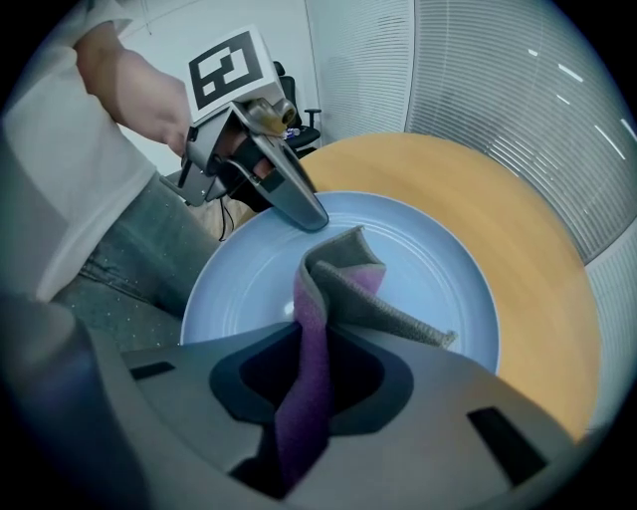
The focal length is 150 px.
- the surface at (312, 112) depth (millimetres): 1138
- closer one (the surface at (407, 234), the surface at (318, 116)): surface at (407, 234)
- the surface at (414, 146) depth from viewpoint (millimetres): 290
